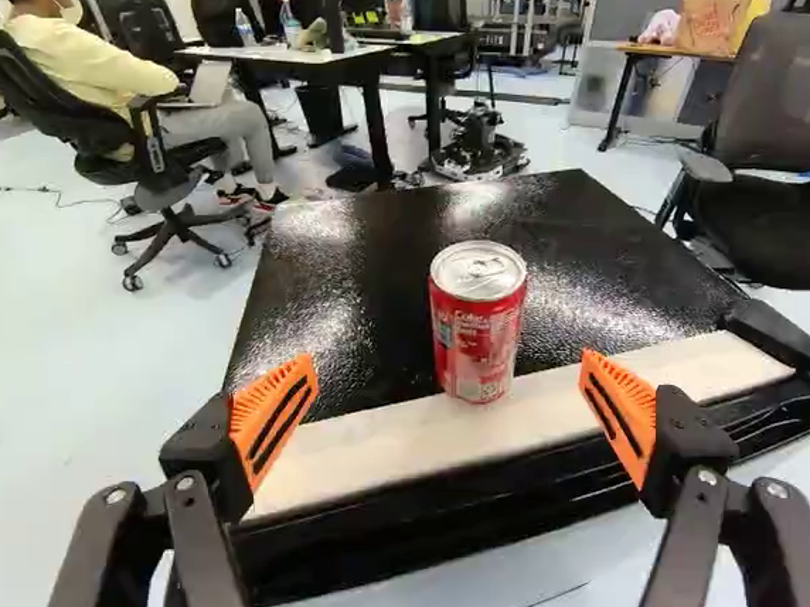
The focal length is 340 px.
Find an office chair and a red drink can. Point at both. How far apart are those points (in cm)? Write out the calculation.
Office chair: at (782, 145), depth ~ 108.8 cm
Red drink can: at (476, 323), depth ~ 18.3 cm
Difference across the image ~ 118.9 cm
Depth difference = 108.8 - 18.3 = 90.5 cm
Straight-line distance = sqrt(difference across the image**2 + depth difference**2) = sqrt(118.9**2 + 90.5**2) = 149.4 cm
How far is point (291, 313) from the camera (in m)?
0.306
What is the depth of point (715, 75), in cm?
253.9
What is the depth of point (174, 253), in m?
1.755
